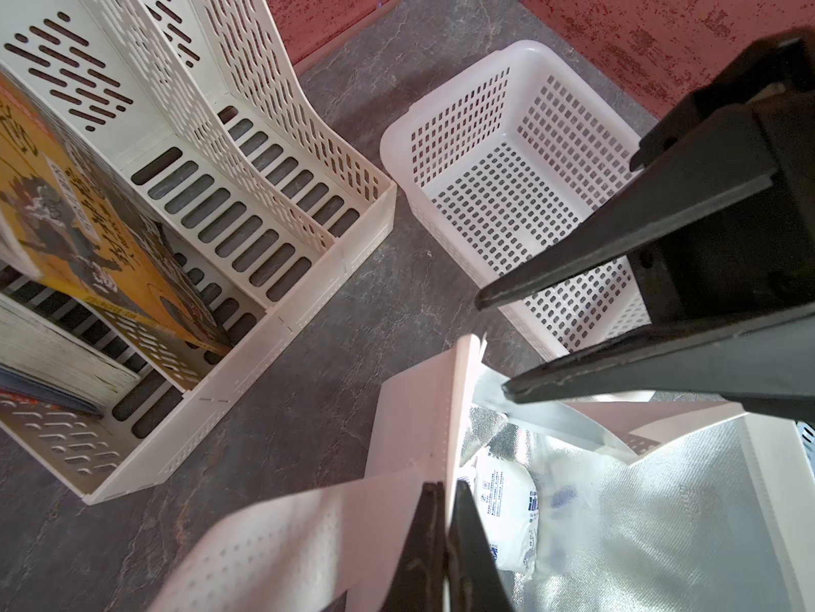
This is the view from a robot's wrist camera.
Which direction along each gripper axis, and how far, to get the fingertips on the book at (74, 234)?
A) right by 19.3 cm; down by 3.7 cm; forward by 11.2 cm
B) left by 19.3 cm; down by 3.7 cm; forward by 11.2 cm
C) left by 19.3 cm; up by 3.7 cm; forward by 11.2 cm
D) right by 19.3 cm; up by 3.7 cm; forward by 11.2 cm
C
